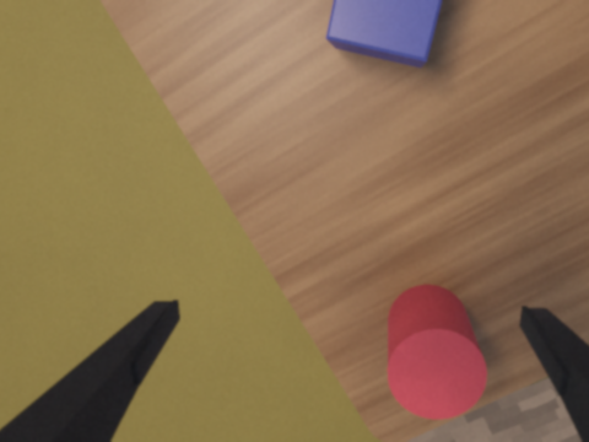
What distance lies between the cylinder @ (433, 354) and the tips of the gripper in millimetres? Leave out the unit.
103
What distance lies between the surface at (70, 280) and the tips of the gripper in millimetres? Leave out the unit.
227
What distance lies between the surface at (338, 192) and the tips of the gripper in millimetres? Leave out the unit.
144
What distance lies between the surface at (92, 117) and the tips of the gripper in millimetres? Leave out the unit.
212
